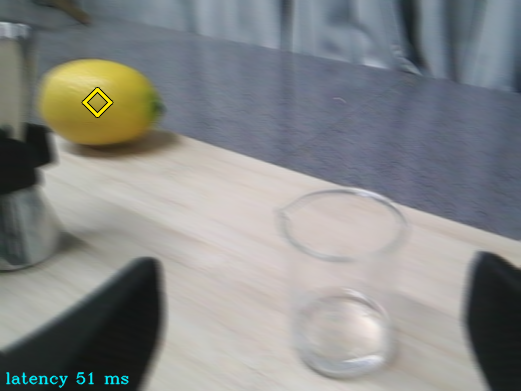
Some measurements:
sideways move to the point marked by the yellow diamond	151 millimetres left
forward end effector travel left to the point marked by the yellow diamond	231 millimetres
